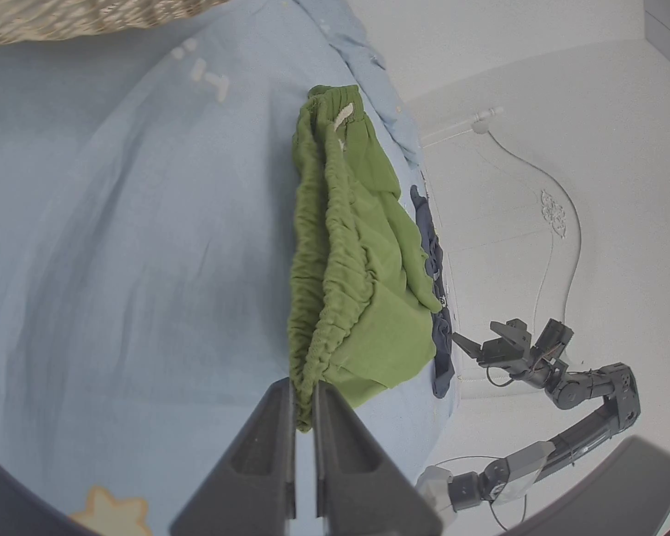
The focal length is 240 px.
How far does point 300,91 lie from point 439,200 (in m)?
1.084

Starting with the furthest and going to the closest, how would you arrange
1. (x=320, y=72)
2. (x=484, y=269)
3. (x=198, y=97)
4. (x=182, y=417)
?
(x=484, y=269)
(x=320, y=72)
(x=198, y=97)
(x=182, y=417)

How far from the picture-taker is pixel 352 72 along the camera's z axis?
0.523 meters

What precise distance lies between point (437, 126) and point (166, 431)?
1.722 m

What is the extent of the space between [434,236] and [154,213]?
2.999 ft

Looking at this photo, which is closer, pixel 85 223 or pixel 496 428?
pixel 85 223

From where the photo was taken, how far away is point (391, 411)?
276mm

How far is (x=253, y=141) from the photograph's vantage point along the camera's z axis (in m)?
0.150

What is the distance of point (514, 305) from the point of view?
0.828 m

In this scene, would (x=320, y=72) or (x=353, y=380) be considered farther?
(x=320, y=72)

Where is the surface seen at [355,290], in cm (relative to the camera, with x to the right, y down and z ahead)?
(1.0, 1.0, 11.2)

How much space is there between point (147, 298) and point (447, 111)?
184.7 cm

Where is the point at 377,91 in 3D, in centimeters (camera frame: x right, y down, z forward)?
(13.8, -51.5, 60.1)

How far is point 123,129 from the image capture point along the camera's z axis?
71 mm

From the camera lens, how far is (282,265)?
0.155 metres

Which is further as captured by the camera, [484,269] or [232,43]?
[484,269]

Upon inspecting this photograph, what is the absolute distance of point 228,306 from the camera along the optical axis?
0.114m

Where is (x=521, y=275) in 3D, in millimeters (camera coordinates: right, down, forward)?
(754, 37, 842)

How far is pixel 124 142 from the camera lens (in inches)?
2.84

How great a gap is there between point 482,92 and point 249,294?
6.264 feet

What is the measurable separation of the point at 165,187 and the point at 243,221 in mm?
49

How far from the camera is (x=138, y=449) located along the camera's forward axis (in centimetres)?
5.9

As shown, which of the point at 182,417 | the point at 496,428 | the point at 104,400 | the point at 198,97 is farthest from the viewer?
the point at 496,428
